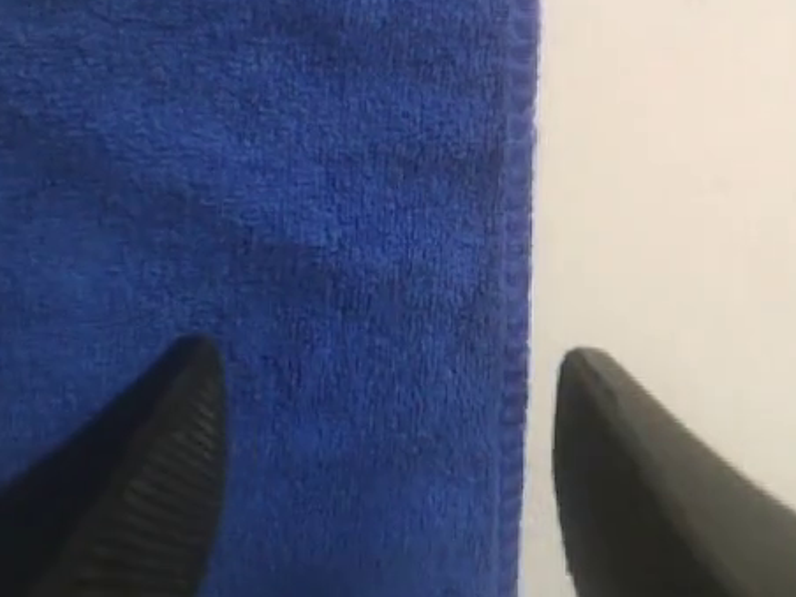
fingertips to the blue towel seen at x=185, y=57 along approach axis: 4.4 cm.
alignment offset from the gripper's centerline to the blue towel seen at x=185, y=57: Left by 3.4 cm / up by 4.1 cm.
